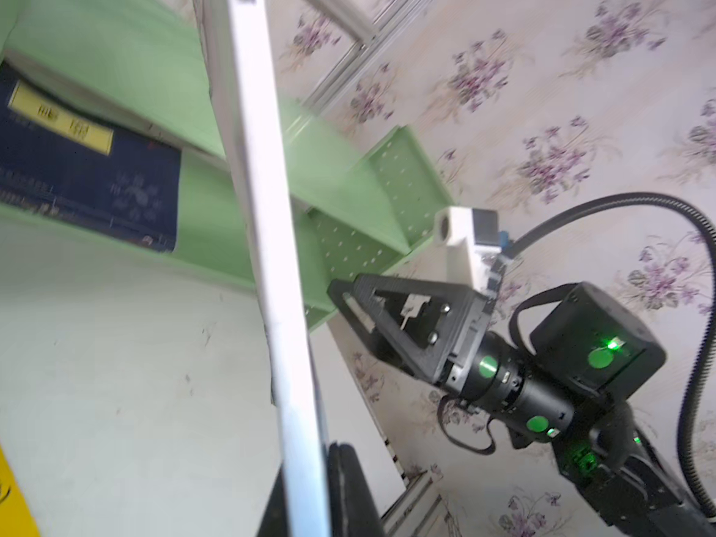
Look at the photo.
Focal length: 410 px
Prompt: Compare the depth of the navy book at <67, 170> and the spot at <388, 53>; which is closer to the camera?
Response: The navy book at <67, 170>.

Prompt: I want to know how far the spot at <146, 197> is from the camera. Roughly is fine.
Response: 16 inches.

Prompt: If I'm looking through this camera, how far away is the spot at <405, 525>? Roughly is fine.
Response: 28 inches.

Prompt: For this image, determine the depth of the spot at <680, 495>. Roughly is fine.
Response: 14 inches.

Prompt: How far does the camera sit from the spot at <288, 11>? Roughly is fine.
Response: 28 inches.

Prompt: How far apart are the spot at <680, 495> and the navy book at <67, 170> in real space, point to point? Roughly is fine.
Response: 22 inches.

Prompt: Find the real distance, not the image one, between the spot at <288, 11> and the spot at <405, 525>. Roughly is fine.
Response: 34 inches.

